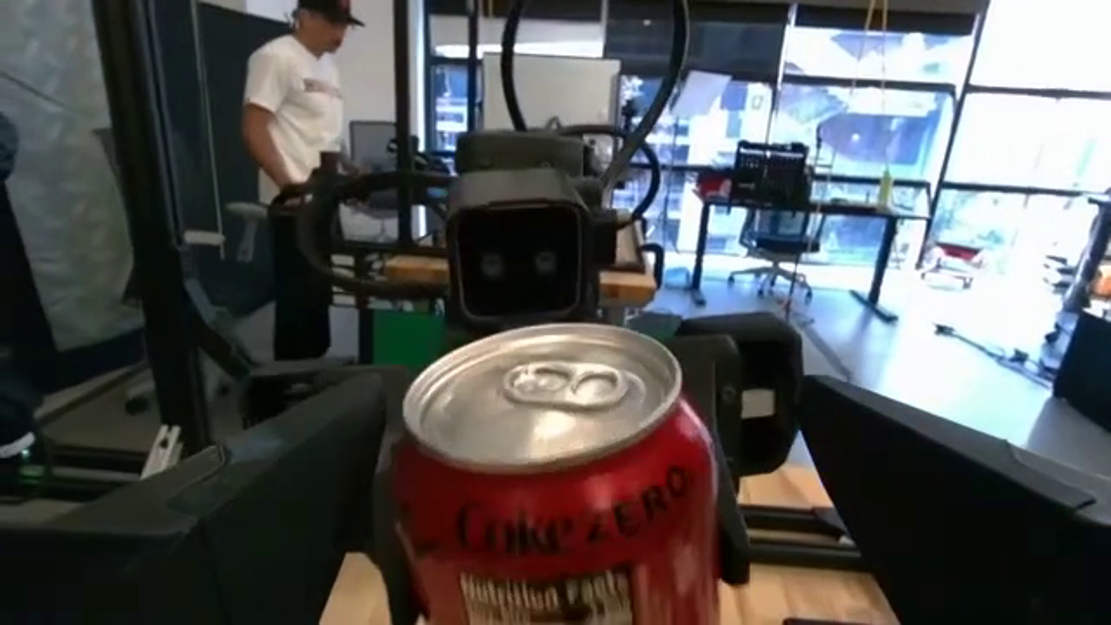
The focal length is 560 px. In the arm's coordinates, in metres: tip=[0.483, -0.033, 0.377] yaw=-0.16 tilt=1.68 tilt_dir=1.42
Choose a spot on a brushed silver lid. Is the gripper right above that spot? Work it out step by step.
Brushed silver lid: at (540, 391)
Spot straight below the gripper: (606, 403)
Offset right in the picture ≈ -0.013 m
Offset up in the picture ≈ 0.003 m
Picture right, in the arm's axes = (cos(yaw), sin(yaw)) = (cos(-0.16), sin(-0.16)) = (0.987, -0.159)
Picture up, in the arm's axes = (-sin(yaw), cos(yaw)) = (0.159, 0.987)
Move = offset right * picture right + offset up * picture up = -0.013 * (0.987, -0.159) + 0.003 * (0.159, 0.987) = (-0.012, 0.005) m
Target = tip + move = (0.483, -0.033) + (-0.012, 0.005) = (0.471, -0.028) m
Distance to move = sqrt((-0.012)^2 + 0.005^2) = 0.013 m
Lined up (within 0.02 m)? 0.013 < 0.02, so yes
